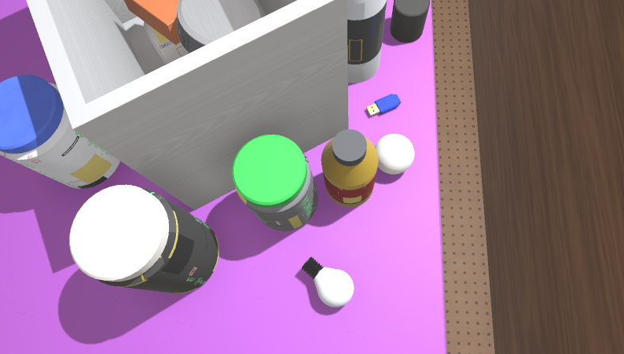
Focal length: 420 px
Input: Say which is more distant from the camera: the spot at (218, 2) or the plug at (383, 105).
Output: The plug at (383, 105).
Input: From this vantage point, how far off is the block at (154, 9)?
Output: Approx. 17.6 in.
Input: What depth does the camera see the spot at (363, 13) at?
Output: Approx. 15.4 in.
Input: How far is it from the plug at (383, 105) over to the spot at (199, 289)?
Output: Approx. 11.5 in.
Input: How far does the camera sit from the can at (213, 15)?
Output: Approx. 16.1 in.
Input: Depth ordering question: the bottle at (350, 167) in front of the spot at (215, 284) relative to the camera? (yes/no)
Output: Yes.
